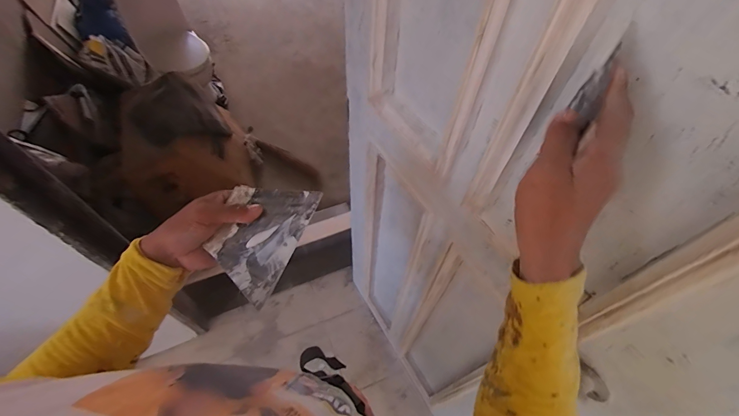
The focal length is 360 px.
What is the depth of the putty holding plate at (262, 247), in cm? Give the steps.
Edge pixels: (320, 191), (258, 309)
Real size ≈ 15.4 cm
Size in the image = √((320 - 258)² + (309 - 191)²) = 133 px
Distance from the camera = focal length × real size / size in the image = 360 × 15.4 / 133 = 41.7 cm
